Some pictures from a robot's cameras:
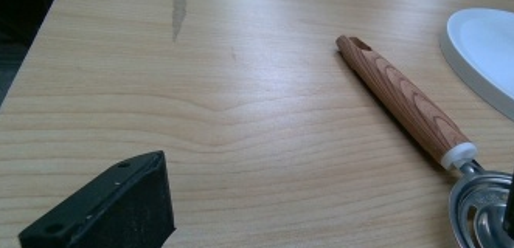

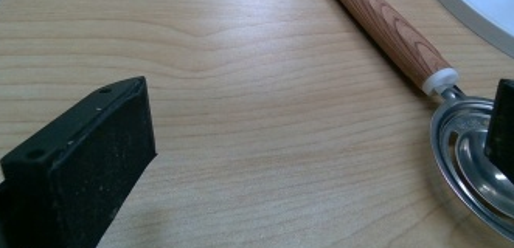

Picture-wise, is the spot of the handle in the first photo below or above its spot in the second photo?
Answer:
Below.
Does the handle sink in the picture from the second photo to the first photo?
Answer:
Yes.
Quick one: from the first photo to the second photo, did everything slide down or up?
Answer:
Up.
